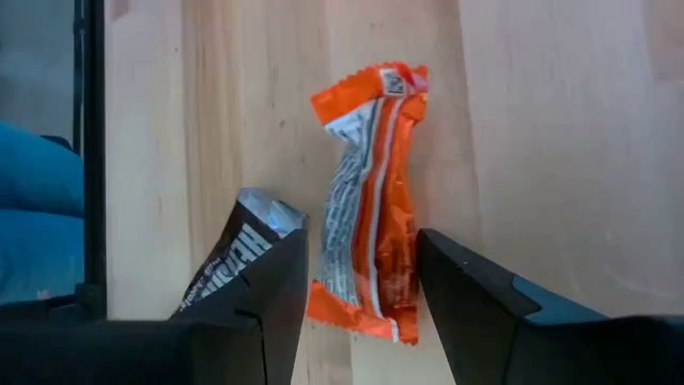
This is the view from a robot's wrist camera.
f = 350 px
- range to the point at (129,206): 0.176 meters
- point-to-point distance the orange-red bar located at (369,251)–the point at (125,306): 0.145 meters
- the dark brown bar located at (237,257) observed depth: 0.127 meters
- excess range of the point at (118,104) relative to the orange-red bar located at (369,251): 0.089 meters
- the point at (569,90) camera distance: 0.093 meters
